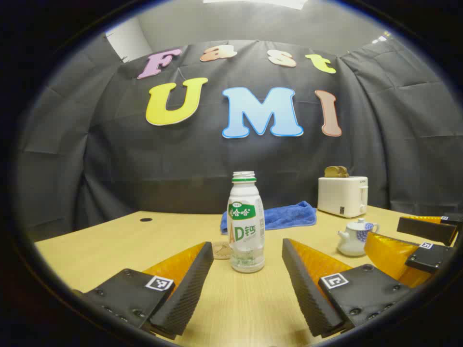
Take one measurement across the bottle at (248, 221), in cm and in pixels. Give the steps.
Real size: about 6.0 cm
Opposite edges: (227, 222), (264, 221)
Size in the image = sqrt((264 - 227)^2 + (222 - 221)^2) = 37 px
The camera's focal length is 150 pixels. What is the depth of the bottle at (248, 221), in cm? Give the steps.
Distance = focal length * real size / size in the image = 150 * 6.0 / 37 = 24.3 cm
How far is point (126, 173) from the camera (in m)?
0.648
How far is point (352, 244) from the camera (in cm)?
22.6
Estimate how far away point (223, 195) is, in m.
0.669
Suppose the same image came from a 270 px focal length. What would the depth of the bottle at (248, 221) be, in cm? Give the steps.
Distance = focal length * real size / size in the image = 270 * 6.0 / 37 = 43.8 cm
